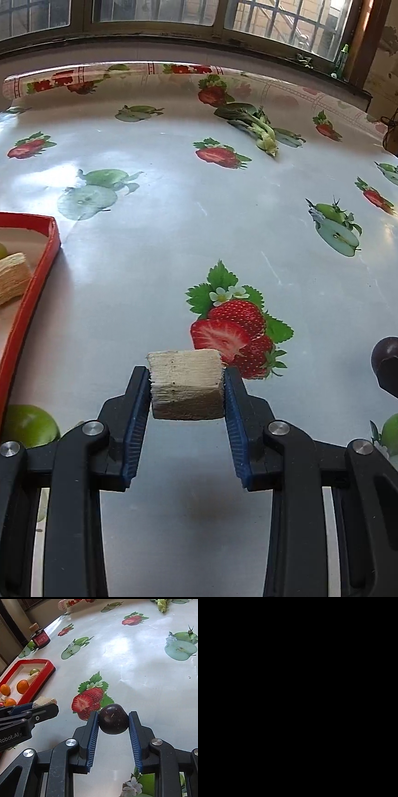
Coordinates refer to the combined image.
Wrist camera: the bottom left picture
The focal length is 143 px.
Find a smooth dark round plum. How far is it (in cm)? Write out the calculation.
Pixel: (113, 722)
Endpoints: (100, 728), (125, 712)
Apparent size = √((125 − 100)² + (728 − 712)²) = 30 px
Actual size ≈ 2.4 cm
Distance = focal length × actual size ÷ apparent size = 143 × 2.4 ÷ 30 = 11.4 cm
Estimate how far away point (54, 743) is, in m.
0.19
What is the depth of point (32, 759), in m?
0.06
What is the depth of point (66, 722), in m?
0.21
